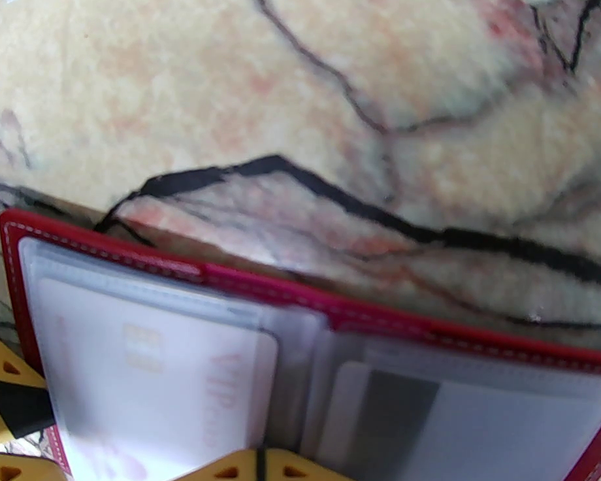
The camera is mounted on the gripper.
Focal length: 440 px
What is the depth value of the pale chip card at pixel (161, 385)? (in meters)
0.089m
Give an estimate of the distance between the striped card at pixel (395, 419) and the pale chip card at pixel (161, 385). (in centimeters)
5.0cm
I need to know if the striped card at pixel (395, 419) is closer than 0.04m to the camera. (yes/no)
No
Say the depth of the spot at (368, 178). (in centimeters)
7.1cm
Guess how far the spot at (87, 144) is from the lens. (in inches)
3.3in
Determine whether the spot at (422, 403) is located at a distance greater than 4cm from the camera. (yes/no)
Yes
